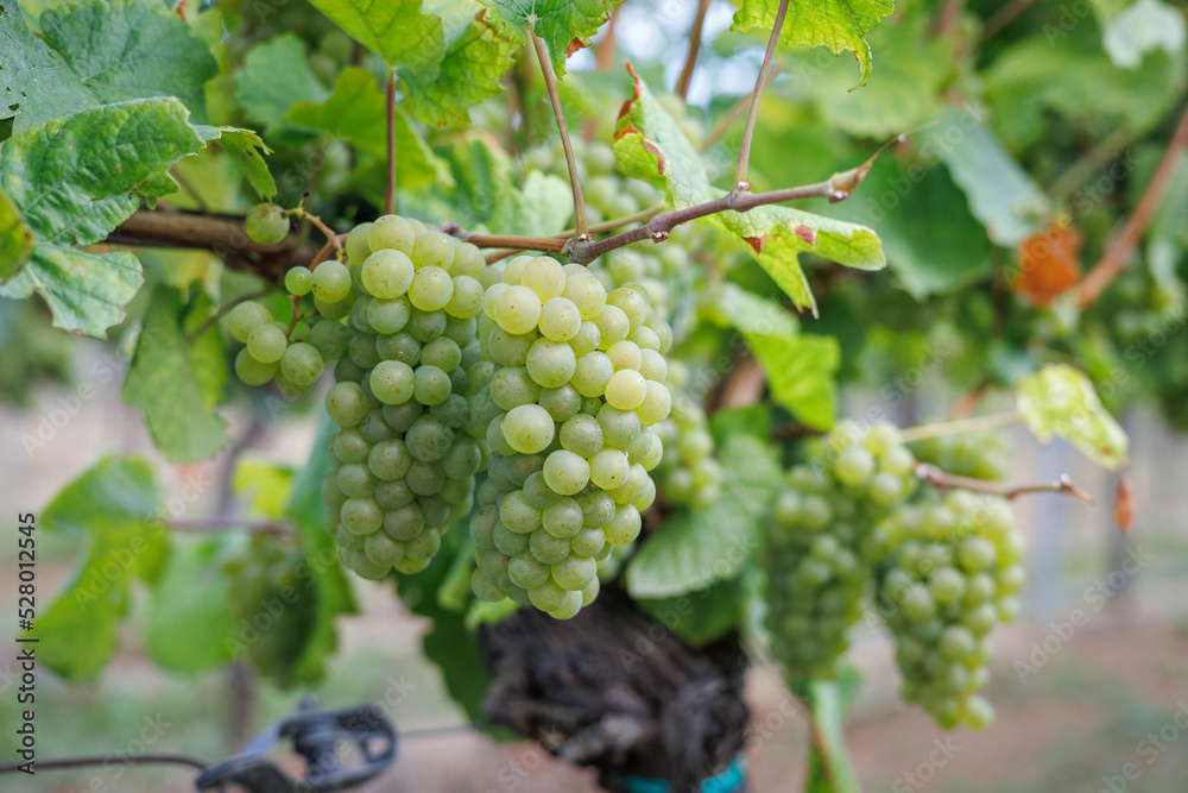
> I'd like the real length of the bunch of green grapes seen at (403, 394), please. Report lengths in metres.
About 0.110 m.
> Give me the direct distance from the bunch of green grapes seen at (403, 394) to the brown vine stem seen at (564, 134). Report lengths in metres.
About 0.093 m.
